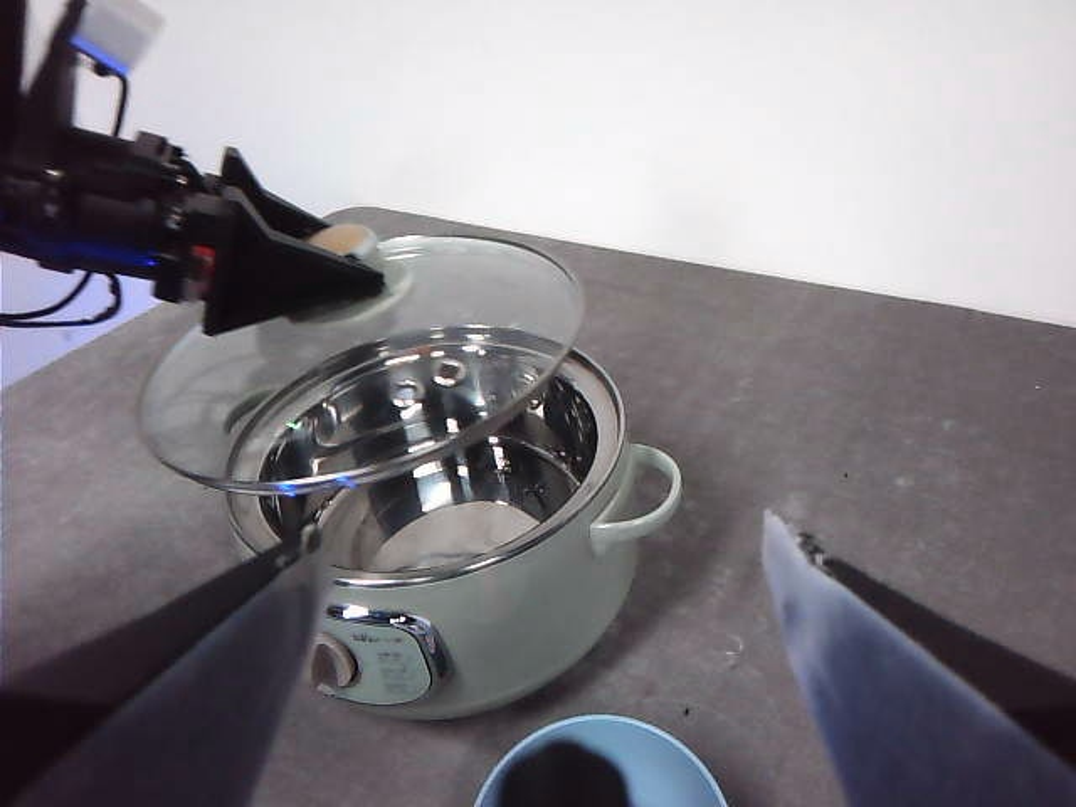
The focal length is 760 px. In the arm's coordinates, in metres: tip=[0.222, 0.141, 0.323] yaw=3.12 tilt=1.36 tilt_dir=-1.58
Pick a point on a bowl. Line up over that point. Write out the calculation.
Bowl: pixel (673, 772)
Where the gripper would land: below the picture
Error right in the picture ≈ 0.049 m
Error up in the picture ≈ 0.114 m
Picture right, in the arm's axes = (cos(yaw), sin(yaw)) = (cos(3.12), sin(3.12)) = (-1.000, 0.022)
Picture up, in the arm's axes = (-sin(yaw), cos(yaw)) = (-0.022, -1.000)
Move = error right * picture right + error up * picture up = 0.049 * (-1.000, 0.022) + 0.114 * (-0.022, -1.000) = (-0.052, -0.113) m
Goal = tip + move = (0.222, 0.141) + (-0.052, -0.113) = (0.170, 0.028) m
Distance to move = sqrt((-0.052)^2 + (-0.113)^2) = 0.124 m
Already lined up (within 0.02 m)? 0.124 >= 0.02, so no
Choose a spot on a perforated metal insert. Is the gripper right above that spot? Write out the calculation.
Perforated metal insert: pixel (446, 406)
Where the gripper would land: below the picture
Error right in the picture ≈ -0.078 m
Error up in the picture ≈ 0.315 m
Picture right, in the arm's axes = (cos(yaw), sin(yaw)) = (cos(3.12), sin(3.12)) = (-1.000, 0.022)
Picture up, in the arm's axes = (-sin(yaw), cos(yaw)) = (-0.022, -1.000)
Move = error right * picture right + error up * picture up = -0.078 * (-1.000, 0.022) + 0.315 * (-0.022, -1.000) = (0.071, -0.317) m
Goal = tip + move = (0.222, 0.141) + (0.071, -0.317) = (0.293, -0.176) m
Distance to move = sqrt(0.071^2 + (-0.317)^2) = 0.325 m
Lined up (within 0.02 m)? 0.325 >= 0.02, so no
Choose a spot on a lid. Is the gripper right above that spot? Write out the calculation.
Lid: pixel (362, 360)
Where the gripper would land: below the picture
Error right in the picture ≈ -0.129 m
Error up in the picture ≈ 0.321 m
Picture right, in the arm's axes = (cos(yaw), sin(yaw)) = (cos(3.12), sin(3.12)) = (-1.000, 0.022)
Picture up, in the arm's axes = (-sin(yaw), cos(yaw)) = (-0.022, -1.000)
Move = error right * picture right + error up * picture up = -0.129 * (-1.000, 0.022) + 0.321 * (-0.022, -1.000) = (0.122, -0.324) m
Goal = tip + move = (0.222, 0.141) + (0.122, -0.324) = (0.344, -0.183) m
Distance to move = sqrt(0.122^2 + (-0.324)^2) = 0.346 m
Lined up (within 0.02 m)? 0.346 >= 0.02, so no
